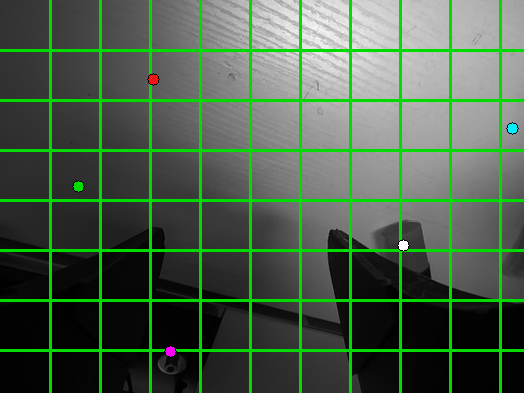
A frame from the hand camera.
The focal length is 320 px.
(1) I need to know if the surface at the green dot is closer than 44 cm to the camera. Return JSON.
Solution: {"estimate": true}
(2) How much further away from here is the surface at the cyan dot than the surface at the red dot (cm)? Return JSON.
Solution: {"estimate_cm": 2.9}
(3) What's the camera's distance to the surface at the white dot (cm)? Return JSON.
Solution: {"estimate_cm": 20.4}
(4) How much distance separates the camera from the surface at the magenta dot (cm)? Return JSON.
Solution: {"estimate_cm": 22.1}
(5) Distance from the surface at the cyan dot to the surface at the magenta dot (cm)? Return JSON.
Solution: {"estimate_cm": 26.9}
